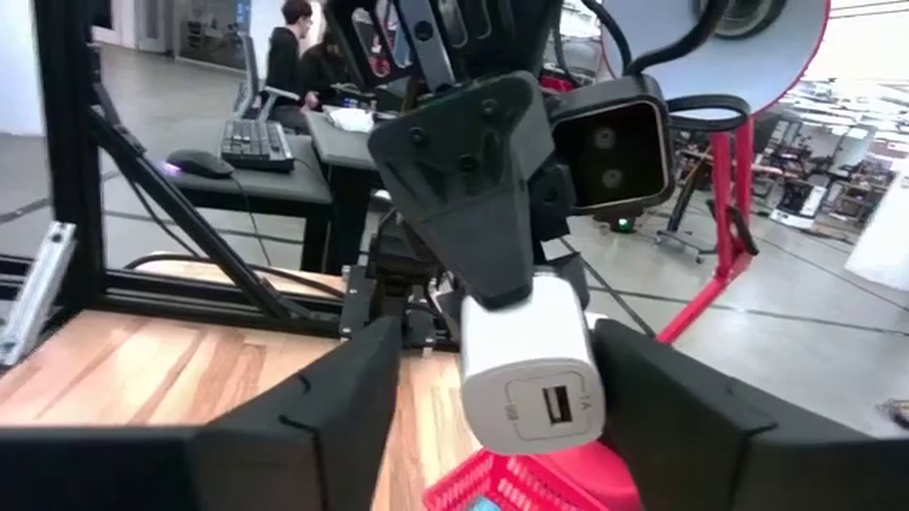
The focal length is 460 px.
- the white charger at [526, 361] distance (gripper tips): 15mm.
